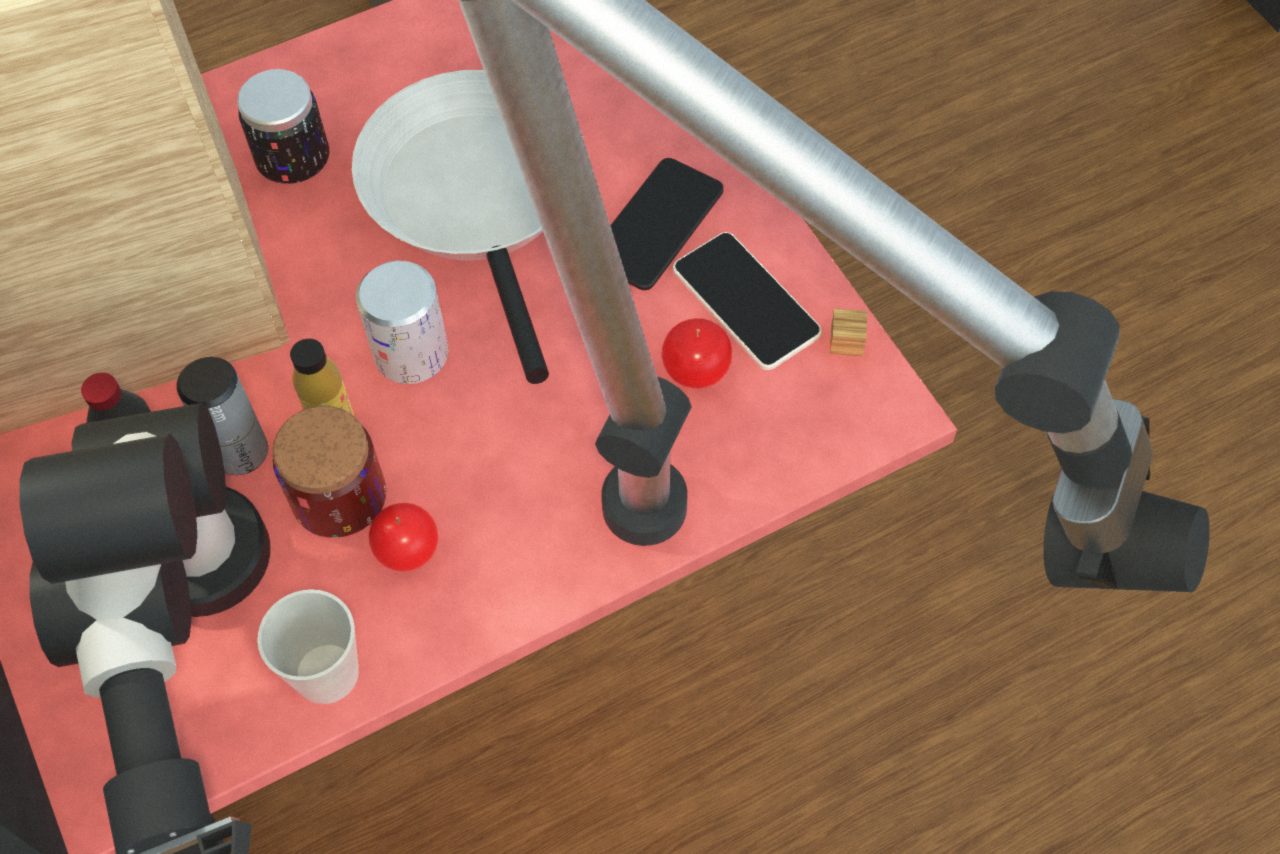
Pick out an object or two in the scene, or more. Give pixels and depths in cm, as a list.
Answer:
- cup (311,645): 135.8 cm
- can (403,321): 140.8 cm

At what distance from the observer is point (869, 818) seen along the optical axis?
2232mm

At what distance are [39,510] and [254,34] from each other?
2115 mm

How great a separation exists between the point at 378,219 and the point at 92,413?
0.366m

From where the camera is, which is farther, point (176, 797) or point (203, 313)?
point (203, 313)

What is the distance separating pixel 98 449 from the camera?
109.7 centimetres

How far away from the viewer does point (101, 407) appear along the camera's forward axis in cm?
130.0

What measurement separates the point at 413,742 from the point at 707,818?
0.450 m

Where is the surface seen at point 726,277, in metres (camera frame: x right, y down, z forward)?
(0.087, -0.150, 1.551)

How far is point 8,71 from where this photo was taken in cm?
112.4

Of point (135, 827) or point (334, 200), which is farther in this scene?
point (334, 200)

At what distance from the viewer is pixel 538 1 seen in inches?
34.18

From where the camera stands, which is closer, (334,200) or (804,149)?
(804,149)

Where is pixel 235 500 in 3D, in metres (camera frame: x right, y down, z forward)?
(-0.368, 0.067, 1.402)

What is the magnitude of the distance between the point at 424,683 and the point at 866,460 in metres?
0.459

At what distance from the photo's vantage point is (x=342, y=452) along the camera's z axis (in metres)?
1.350

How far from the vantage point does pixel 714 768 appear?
2270 millimetres

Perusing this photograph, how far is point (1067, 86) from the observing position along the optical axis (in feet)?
9.535
